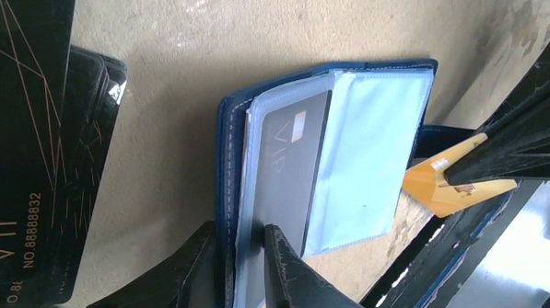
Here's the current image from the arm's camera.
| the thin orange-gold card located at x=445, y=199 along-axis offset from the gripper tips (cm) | 6.8 |
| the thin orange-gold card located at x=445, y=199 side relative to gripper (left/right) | right |
